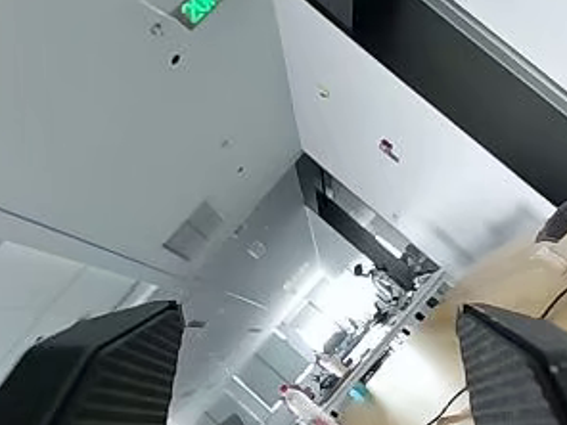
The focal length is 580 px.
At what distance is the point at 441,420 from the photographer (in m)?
0.763

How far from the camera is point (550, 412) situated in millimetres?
62

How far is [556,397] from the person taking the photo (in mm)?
63

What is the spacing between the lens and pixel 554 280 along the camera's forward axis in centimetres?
80.8

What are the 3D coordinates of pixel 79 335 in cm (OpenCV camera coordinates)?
(-2.8, 1.7, 8.1)

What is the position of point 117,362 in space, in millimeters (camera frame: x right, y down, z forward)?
(-22, 20, 78)

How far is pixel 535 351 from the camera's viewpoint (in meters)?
0.069

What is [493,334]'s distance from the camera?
3.16 inches

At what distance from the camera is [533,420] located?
6.6 centimetres

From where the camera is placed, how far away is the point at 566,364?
0.067 meters

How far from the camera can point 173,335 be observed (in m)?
0.098

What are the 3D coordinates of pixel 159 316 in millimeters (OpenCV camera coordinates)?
(-20, 17, 93)
